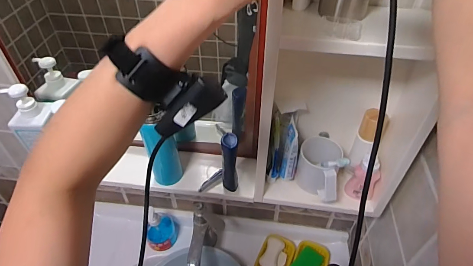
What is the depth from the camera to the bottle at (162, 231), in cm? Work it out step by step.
Edge pixels: (152, 207), (153, 249)
Physical span parallel to the image plane ≈ 11.8 cm
Span in the image = √((153 − 152)² + (249 − 207)²) = 42 px
Focal length ≈ 310 px
Distance from the camera = focal length × physical span / span in the image = 310 × 11.8 / 42 = 87.1 cm
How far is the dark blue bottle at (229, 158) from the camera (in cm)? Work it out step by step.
Edge pixels: (229, 132), (229, 191)
Physical span parallel to the image plane ≈ 11.5 cm
Span in the image = 191 − 132 = 59 px
Distance from the camera = focal length × physical span / span in the image = 310 × 11.5 / 59 = 60.4 cm
